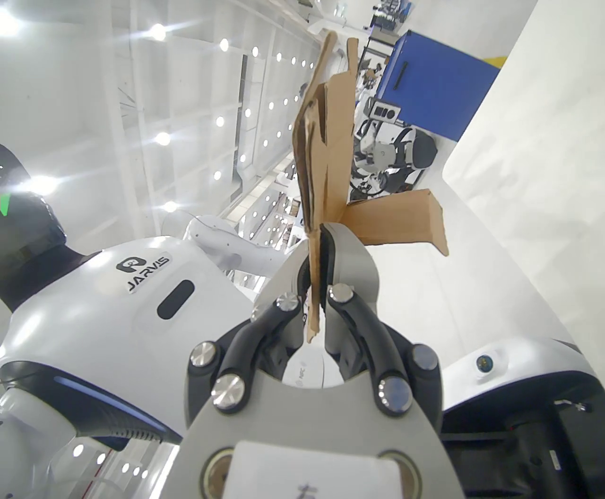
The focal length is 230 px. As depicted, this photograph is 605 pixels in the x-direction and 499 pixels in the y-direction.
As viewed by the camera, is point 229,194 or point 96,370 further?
point 229,194

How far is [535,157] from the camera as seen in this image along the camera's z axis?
14.14 inches

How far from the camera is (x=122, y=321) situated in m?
0.252

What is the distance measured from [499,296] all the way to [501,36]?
2.234m

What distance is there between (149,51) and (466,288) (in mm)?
5297

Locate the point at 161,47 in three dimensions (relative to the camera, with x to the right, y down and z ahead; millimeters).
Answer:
(-2550, -3277, 3528)

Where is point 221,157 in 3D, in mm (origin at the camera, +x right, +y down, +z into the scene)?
(-2301, -2180, 5764)

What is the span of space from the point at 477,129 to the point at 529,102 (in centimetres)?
14.3

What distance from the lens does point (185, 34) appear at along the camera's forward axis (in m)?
3.787

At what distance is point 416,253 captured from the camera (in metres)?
2.010

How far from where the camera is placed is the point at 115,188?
12.046 ft

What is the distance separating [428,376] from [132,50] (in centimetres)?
509.0

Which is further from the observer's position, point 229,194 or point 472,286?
point 229,194

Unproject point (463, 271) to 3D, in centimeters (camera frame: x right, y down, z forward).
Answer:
(89.9, 17.7, 133.9)

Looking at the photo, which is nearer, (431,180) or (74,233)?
(431,180)

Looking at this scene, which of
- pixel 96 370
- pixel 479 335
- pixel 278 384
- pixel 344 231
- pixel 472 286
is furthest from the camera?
pixel 472 286

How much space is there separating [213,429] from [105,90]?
187.36 inches

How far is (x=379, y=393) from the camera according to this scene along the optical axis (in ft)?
0.189

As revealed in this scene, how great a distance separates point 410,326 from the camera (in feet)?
5.533

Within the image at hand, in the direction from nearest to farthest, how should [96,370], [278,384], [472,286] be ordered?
[278,384], [96,370], [472,286]

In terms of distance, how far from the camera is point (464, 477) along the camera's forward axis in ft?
1.672

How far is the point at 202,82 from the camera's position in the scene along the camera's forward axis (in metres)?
4.527

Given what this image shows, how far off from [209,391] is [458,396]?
807 millimetres
